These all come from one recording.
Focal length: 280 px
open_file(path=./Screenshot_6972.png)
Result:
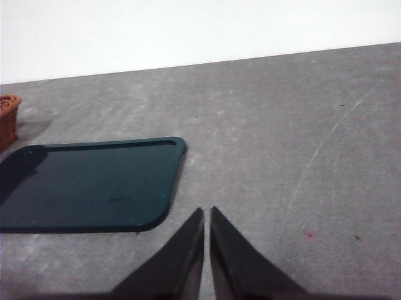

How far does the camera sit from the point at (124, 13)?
Approximately 647 mm.
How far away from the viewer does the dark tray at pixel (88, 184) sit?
The dark tray at pixel (88, 184) sits about 346 mm away.
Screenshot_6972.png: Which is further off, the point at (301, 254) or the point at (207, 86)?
My answer is the point at (207, 86).
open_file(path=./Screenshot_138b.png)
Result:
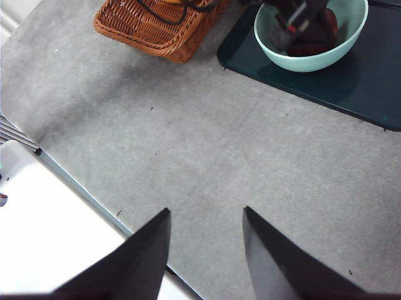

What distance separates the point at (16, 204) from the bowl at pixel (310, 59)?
Roughly 469 mm.
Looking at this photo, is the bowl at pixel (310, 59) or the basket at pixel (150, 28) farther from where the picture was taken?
Looks like the basket.
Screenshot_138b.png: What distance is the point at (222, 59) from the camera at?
That's 408 mm.
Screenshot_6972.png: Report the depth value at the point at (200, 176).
The point at (200, 176) sits about 332 mm away.
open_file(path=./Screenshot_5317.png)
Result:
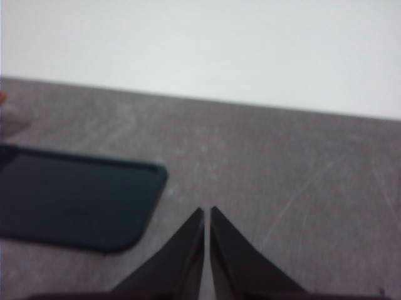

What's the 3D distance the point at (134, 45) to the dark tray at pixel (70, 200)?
Around 462 mm, point to point.
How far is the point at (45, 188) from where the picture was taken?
Around 345 mm.
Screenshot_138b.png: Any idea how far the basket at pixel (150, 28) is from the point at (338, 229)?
It's about 416 mm.
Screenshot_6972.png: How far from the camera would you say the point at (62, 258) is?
Roughly 261 mm.
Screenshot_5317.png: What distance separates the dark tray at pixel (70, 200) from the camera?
About 330 mm.
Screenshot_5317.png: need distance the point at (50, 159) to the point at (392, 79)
Best guess: 709 mm.
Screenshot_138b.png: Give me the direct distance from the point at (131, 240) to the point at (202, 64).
About 368 mm, straight-line.
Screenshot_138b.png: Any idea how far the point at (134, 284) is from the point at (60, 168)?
Best guess: 424 mm.
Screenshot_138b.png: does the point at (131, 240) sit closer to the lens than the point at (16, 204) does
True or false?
True.
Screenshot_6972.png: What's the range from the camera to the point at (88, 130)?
Approximately 474 mm.
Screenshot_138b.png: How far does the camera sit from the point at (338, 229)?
279 mm, roughly.
